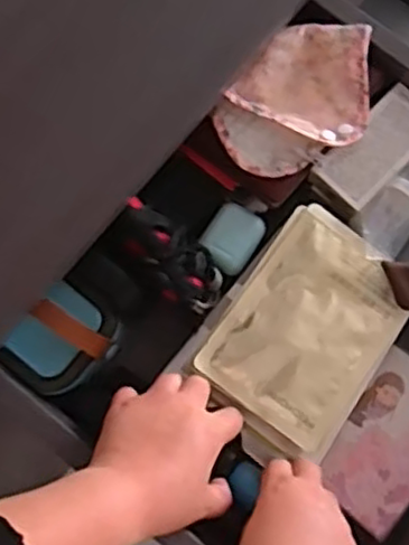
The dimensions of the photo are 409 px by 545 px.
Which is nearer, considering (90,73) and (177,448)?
(177,448)

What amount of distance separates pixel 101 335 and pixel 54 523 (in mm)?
190

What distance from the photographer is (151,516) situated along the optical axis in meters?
0.498

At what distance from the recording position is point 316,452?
586 mm

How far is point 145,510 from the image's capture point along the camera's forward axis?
49.3 cm

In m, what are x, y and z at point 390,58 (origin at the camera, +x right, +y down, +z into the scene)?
(0.157, -0.181, 0.616)

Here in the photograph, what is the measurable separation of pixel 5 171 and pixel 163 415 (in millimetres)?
215

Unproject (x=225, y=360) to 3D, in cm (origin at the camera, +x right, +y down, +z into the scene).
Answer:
(1.7, 6.8, 59.3)

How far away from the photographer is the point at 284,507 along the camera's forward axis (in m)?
0.521

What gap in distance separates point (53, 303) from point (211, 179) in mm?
163

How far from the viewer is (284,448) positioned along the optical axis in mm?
594

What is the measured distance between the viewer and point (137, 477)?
0.500 meters

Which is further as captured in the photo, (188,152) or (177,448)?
(188,152)

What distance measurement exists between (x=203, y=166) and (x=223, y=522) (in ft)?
0.931

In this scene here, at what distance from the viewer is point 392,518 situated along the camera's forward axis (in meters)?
0.599

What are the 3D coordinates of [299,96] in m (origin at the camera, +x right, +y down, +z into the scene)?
(0.080, -0.147, 0.617)

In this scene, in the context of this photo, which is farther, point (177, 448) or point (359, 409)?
point (359, 409)

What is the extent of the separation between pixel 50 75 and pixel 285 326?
0.269m

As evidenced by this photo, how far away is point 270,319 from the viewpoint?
1.960 feet

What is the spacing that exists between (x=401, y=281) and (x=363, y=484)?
0.552ft

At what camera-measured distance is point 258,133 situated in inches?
23.90
